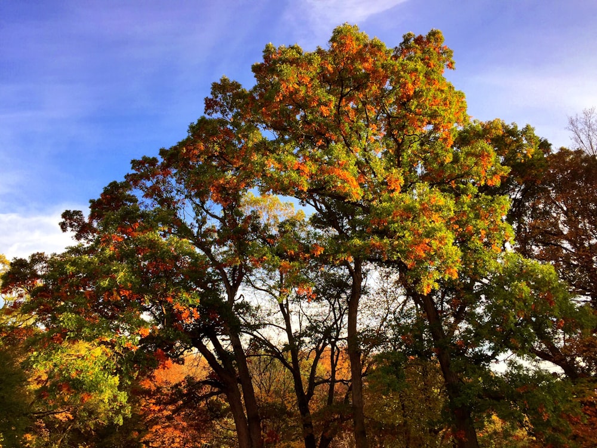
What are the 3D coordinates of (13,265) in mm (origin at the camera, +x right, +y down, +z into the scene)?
(-8882, 1293, 11523)

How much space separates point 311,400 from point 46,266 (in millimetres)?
14732

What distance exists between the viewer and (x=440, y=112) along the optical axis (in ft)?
33.9

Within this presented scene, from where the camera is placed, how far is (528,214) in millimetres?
14453

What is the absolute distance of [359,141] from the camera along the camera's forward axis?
11.0 meters

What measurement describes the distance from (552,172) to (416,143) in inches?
239

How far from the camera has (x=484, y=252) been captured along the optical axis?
32.5ft

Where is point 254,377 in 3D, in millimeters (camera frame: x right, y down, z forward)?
(-2847, 9839, 23672)

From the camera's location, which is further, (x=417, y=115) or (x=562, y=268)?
(x=562, y=268)

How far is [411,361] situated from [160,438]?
55.2ft

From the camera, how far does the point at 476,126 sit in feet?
42.9

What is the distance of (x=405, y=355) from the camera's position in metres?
10.4

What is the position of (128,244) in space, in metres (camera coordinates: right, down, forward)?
(-4.55, 0.53, 9.88)

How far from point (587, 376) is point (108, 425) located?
22412 millimetres

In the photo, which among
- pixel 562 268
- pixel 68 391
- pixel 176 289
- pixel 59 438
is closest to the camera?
pixel 68 391

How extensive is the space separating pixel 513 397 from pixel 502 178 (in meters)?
7.34

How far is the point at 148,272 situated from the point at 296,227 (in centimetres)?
509

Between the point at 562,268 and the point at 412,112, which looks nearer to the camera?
the point at 412,112

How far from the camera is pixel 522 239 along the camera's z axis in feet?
47.2

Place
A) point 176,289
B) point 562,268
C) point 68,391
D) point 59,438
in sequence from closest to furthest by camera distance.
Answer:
point 68,391 < point 176,289 < point 562,268 < point 59,438

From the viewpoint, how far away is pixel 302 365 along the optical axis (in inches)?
728

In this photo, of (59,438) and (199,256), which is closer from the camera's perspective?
(199,256)

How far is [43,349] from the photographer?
7.58m
